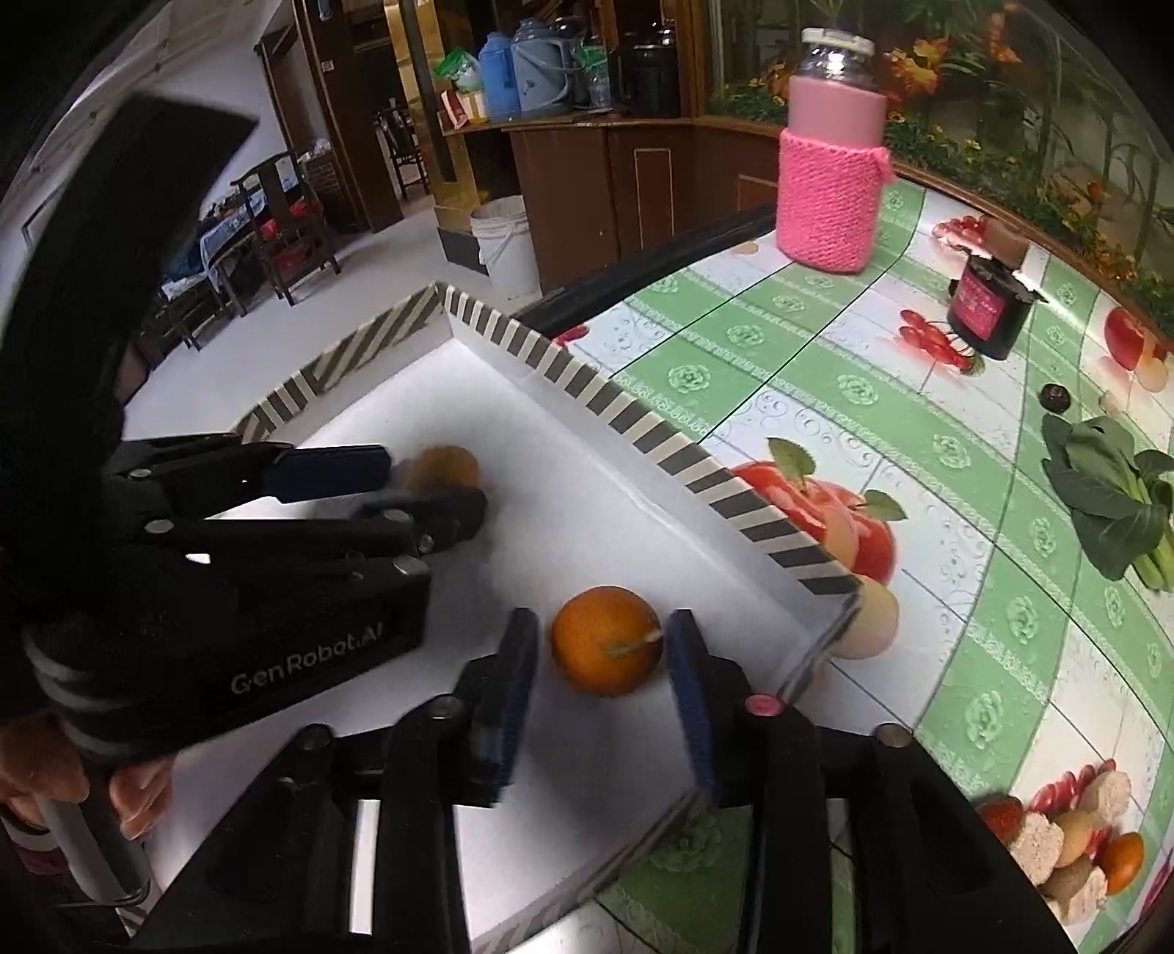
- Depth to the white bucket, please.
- Roughly 145.4 cm.
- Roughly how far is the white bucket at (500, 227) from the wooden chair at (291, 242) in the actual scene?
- Roughly 191.5 cm.
